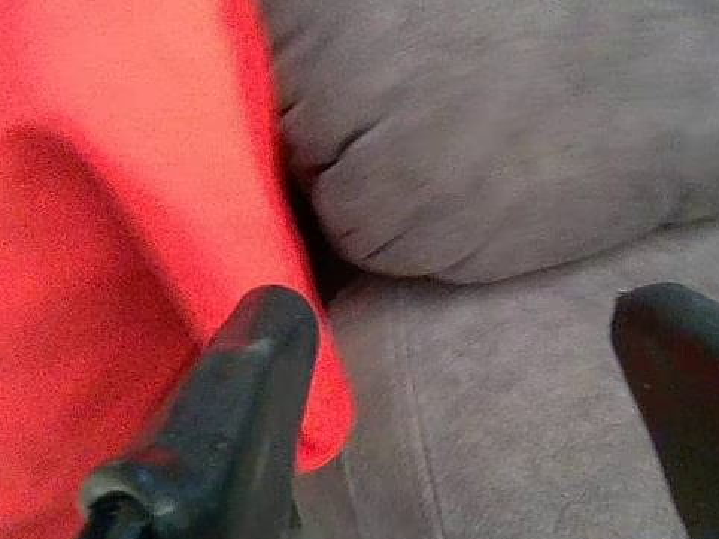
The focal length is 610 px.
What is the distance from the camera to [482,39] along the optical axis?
174 millimetres

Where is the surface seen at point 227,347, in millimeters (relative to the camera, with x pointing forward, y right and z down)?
(77, -17, 10)

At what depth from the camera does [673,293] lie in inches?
3.63

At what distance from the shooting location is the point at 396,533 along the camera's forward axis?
8.42 inches

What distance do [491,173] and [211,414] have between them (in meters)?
0.145

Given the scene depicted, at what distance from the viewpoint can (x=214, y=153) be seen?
167 mm

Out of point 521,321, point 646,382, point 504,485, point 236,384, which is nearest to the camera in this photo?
point 236,384

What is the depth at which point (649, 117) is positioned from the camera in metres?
0.208

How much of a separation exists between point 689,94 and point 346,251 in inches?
5.39

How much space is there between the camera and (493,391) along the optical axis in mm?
220

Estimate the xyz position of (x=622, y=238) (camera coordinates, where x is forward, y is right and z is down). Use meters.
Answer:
(0.248, 0.110, -0.013)

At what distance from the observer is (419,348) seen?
0.230 m

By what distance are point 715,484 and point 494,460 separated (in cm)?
14.0

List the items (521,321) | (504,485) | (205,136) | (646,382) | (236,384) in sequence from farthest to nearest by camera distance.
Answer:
(521,321), (504,485), (205,136), (646,382), (236,384)

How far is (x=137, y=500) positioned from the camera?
0.182 ft

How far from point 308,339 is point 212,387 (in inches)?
1.04

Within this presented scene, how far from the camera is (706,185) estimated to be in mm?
248

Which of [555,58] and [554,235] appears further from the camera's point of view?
[554,235]

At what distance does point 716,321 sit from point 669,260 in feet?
0.649

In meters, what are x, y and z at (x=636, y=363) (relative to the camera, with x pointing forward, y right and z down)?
(0.095, 0.044, 0.015)

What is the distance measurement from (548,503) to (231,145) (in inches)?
6.09

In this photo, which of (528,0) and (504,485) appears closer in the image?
(528,0)

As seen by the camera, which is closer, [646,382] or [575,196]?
[646,382]
